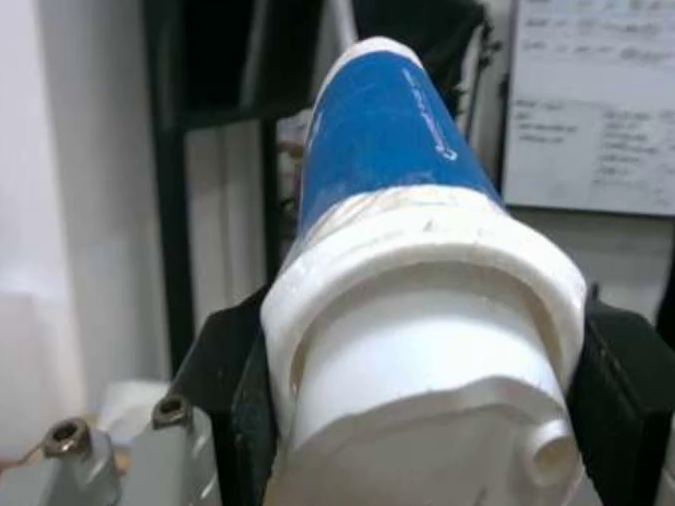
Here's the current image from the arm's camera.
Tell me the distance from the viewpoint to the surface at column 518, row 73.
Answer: 2234 mm
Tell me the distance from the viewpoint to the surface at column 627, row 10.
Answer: 2081 mm
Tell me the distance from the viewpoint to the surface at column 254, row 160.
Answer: 1284 mm
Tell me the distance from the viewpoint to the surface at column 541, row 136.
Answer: 2269 mm
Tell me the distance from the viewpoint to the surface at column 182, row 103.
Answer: 772 mm
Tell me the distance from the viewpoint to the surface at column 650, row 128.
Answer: 2160 mm
